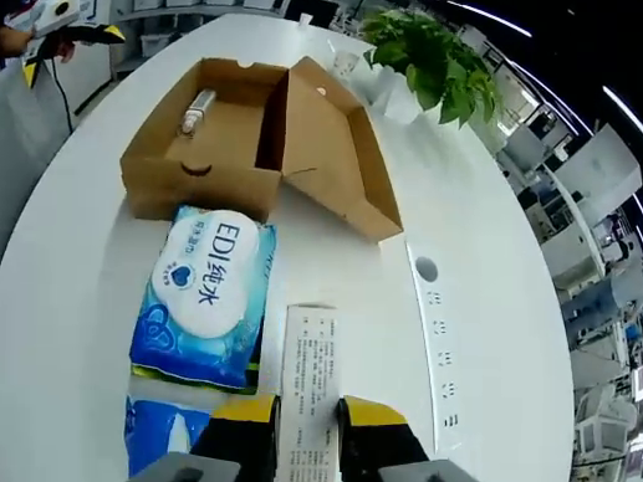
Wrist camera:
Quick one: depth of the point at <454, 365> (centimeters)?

28.6 centimetres

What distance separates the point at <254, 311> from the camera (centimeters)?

19.6 centimetres

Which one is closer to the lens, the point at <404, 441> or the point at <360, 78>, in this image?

the point at <404, 441>

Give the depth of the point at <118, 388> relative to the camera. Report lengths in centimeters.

15.1 centimetres

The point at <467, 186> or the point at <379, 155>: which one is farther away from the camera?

the point at <467, 186>

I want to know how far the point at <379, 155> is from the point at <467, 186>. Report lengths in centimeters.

32.7 centimetres

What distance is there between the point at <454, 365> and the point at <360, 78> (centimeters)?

81.5 centimetres

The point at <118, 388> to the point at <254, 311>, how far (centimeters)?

15.0 centimetres

